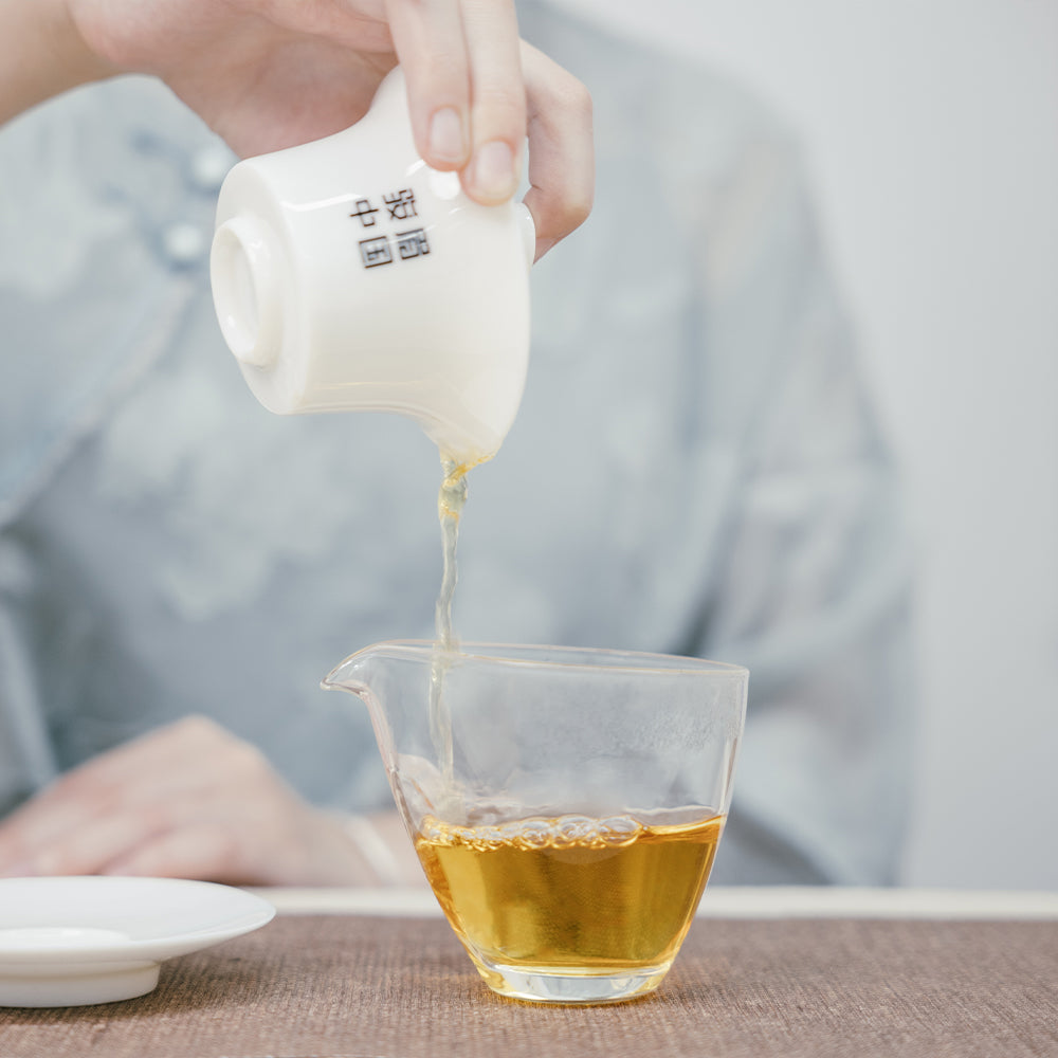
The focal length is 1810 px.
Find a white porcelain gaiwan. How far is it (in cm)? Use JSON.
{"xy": [376, 284], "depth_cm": 39.3}
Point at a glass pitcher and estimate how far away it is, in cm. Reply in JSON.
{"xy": [559, 800], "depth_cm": 41.3}
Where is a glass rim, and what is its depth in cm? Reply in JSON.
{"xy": [559, 658], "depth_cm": 45.3}
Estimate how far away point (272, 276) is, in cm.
39.7
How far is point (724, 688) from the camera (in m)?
0.428
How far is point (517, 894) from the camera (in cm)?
41.3
